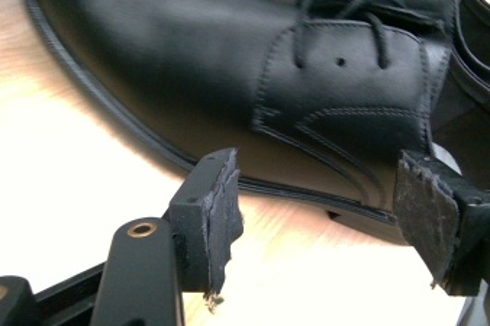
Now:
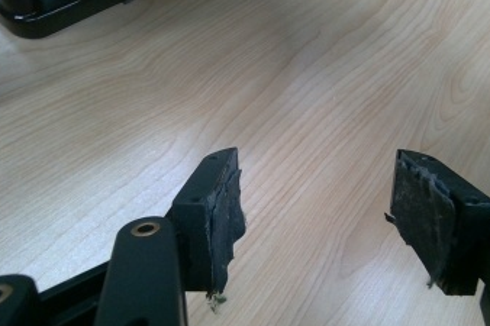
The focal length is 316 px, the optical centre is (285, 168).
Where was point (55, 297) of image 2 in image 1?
on the gripper
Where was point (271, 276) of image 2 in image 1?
hidden
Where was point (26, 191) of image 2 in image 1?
out of view
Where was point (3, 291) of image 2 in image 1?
on the gripper
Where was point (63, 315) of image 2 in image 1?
on the gripper
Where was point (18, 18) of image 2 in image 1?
out of view
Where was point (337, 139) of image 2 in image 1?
hidden
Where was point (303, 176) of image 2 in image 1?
hidden
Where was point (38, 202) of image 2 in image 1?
out of view
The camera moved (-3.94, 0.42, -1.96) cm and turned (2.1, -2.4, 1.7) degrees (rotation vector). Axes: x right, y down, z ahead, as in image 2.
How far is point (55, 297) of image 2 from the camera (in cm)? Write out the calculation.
In image 1: it moves with the camera, so can't triangulate
Depth by eye ≈ 6.0 cm
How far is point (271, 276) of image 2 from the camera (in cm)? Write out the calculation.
In image 1: hidden, so can't triangulate
Depth by eye ≈ 17.8 cm
